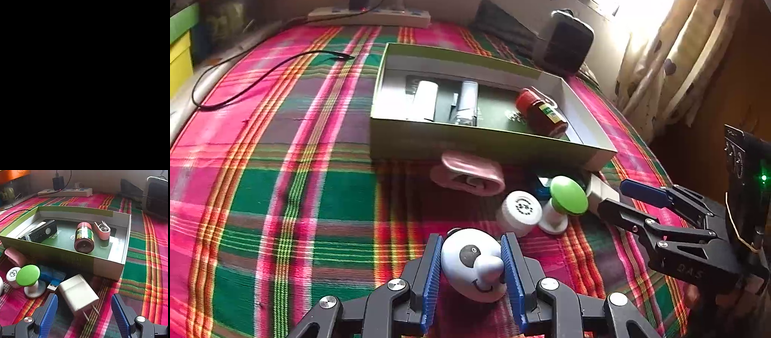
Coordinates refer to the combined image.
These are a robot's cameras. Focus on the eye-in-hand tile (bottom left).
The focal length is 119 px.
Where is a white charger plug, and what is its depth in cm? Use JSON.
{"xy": [78, 293], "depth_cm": 12.8}
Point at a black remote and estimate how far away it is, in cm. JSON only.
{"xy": [43, 230], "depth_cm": 21.6}
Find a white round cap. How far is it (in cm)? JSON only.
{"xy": [13, 274], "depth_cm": 15.0}
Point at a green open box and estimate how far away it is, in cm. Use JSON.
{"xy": [103, 264], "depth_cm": 14.5}
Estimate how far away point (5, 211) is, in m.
0.41
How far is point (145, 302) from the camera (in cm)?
13.4
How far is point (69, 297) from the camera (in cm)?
12.5
